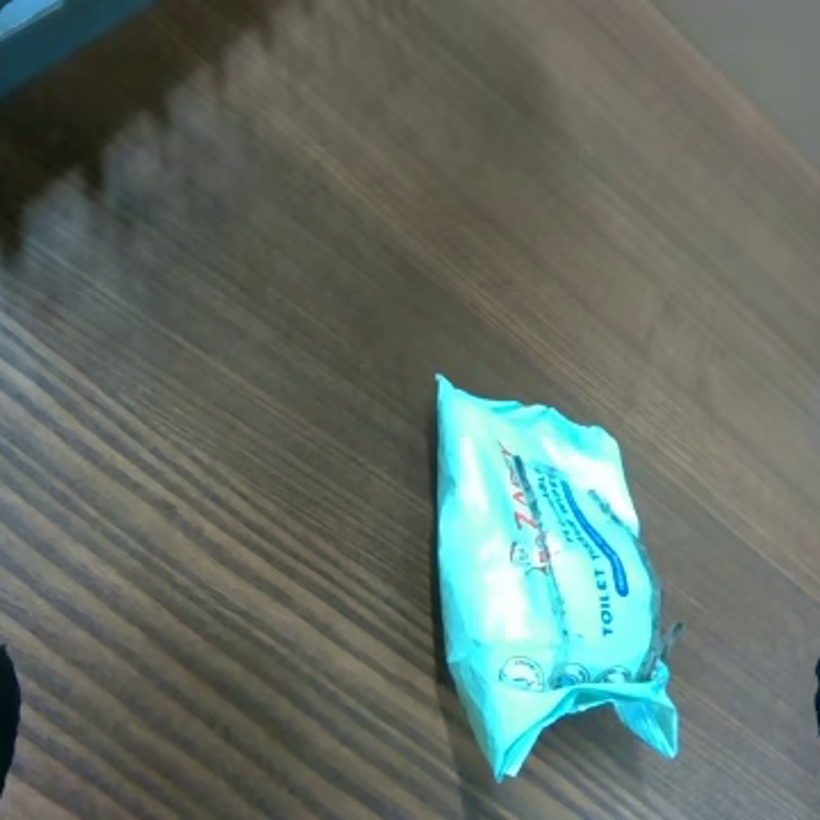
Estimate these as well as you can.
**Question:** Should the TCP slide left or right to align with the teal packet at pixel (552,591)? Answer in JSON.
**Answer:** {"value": "right"}

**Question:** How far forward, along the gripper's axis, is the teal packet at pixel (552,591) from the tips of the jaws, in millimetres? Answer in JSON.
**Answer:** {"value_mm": 94}

